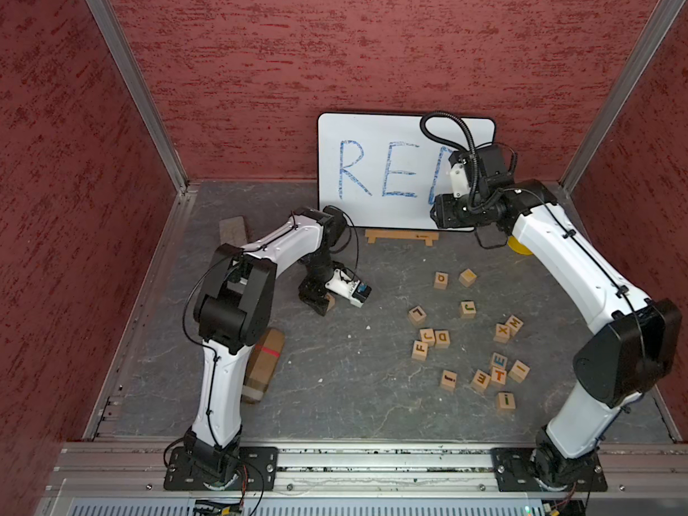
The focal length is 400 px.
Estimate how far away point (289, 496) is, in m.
0.732
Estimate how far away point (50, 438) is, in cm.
74.6
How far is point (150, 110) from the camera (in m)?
1.044
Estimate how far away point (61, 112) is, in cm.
76.6
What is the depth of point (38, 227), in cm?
71.4
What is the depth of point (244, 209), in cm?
117.7
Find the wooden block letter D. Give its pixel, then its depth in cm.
(442, 339), 89.6 cm
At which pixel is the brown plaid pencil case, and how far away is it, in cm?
(259, 372), 84.2 cm
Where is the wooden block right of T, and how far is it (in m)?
(518, 371), 0.850 m
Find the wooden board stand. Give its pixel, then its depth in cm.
(373, 234), 106.0 cm
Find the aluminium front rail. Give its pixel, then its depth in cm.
(96, 470), 78.6 cm
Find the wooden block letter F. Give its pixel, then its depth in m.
(420, 350), 0.880 m
